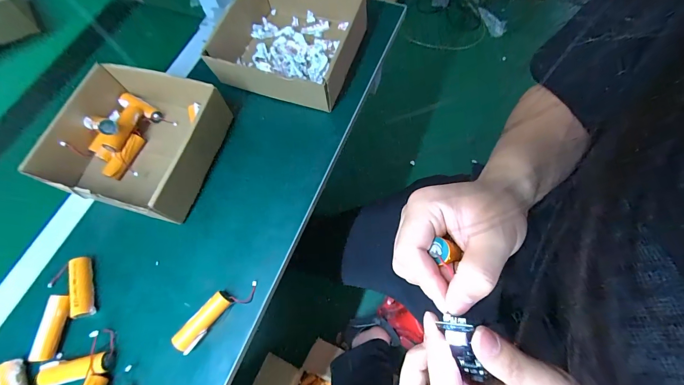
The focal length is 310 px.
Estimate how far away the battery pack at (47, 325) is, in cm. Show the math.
Opposite edges: (63, 295), (39, 361)
Real size ≈ 8.4 cm
Size in pixels = √((63 − 39)² + (361 − 295)²) = 70 px
Distance from the camera = focal length × real size ÷ size in pixels = 310 × 8.4 ÷ 70 = 37.2 cm
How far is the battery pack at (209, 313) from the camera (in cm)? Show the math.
Opposite edges: (174, 348), (254, 280)
Real size ≈ 12.6 cm
Size in pixels = √((254 − 174)² + (348 − 280)²) = 105 px
Distance from the camera = focal length × real size ÷ size in pixels = 310 × 12.6 ÷ 105 = 37.2 cm
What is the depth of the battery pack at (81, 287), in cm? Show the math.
Opposite edges: (80, 256), (82, 316)
Real size ≈ 7.4 cm
Size in pixels = √((82 − 80)² + (316 − 256)²) = 60 px
Distance from the camera = focal length × real size ÷ size in pixels = 310 × 7.4 ÷ 60 = 38.2 cm
